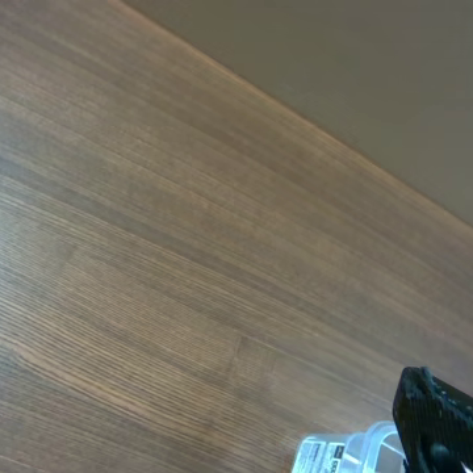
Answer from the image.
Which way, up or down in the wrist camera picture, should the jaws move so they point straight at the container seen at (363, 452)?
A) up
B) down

B)

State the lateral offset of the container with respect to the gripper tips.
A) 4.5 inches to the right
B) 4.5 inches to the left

A)

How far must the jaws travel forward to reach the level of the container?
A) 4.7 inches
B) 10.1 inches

A)

